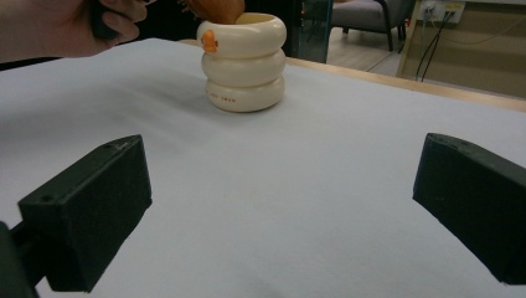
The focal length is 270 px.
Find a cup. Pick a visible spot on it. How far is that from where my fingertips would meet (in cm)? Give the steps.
Where the fingertips would meet: at (283, 169), depth ≈ 11.2 cm
Cup: at (245, 61), depth ≈ 30.1 cm
Forward = object depth - fingertip depth = 30.1 - 11.2 = 18.9 cm
Right of the fingertips ≈ -2.8 cm
Down from the fingertips ≈ -10.7 cm
Straight-line distance = sqrt(forward^2 + right^2 + down^2) = sqrt(18.9^2 + (-2.8)^2 + (-10.7)^2) = 21.9 cm
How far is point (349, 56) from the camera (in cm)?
293.8
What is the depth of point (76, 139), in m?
0.294
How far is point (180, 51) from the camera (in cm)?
58.1
